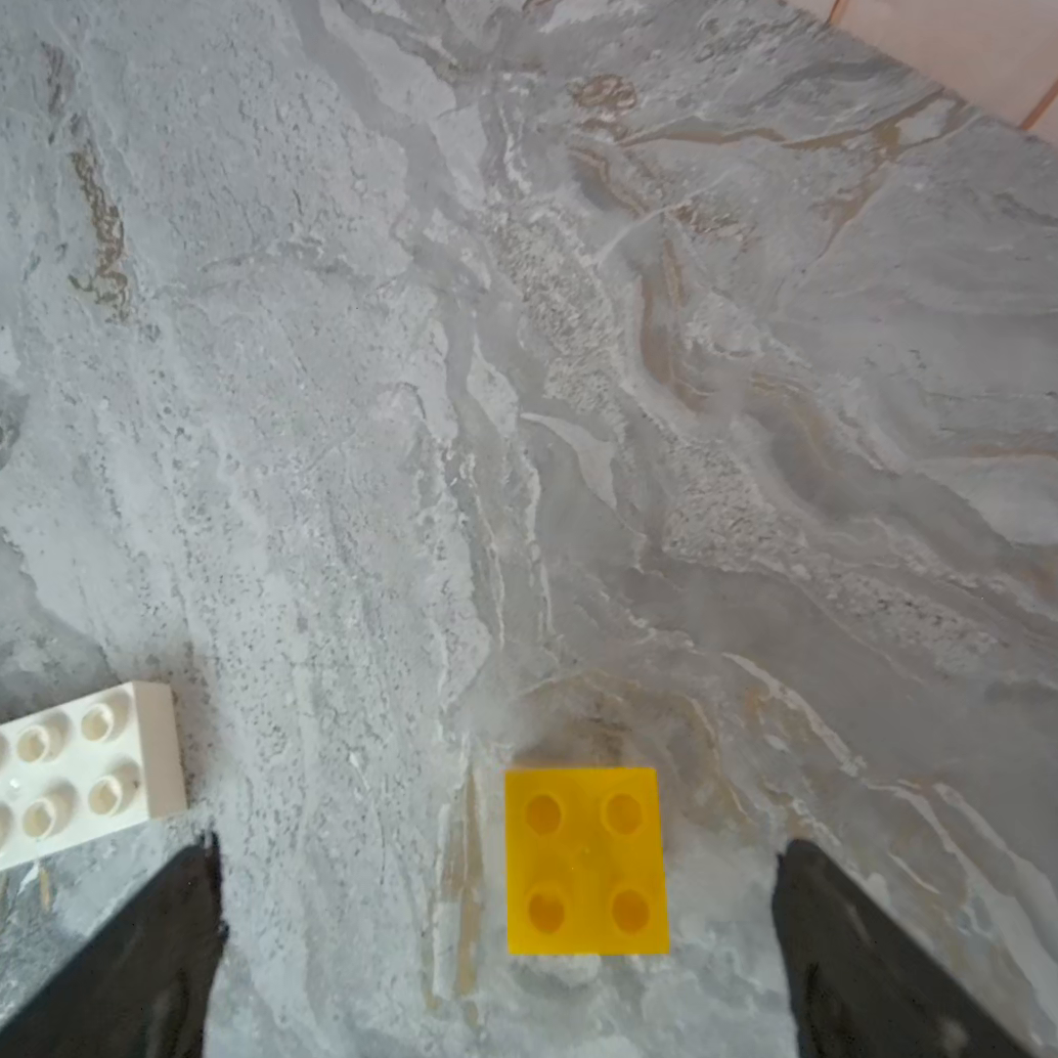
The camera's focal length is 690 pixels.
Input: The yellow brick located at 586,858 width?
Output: 3.1 centimeters.
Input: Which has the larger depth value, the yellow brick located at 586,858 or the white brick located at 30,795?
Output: The white brick.
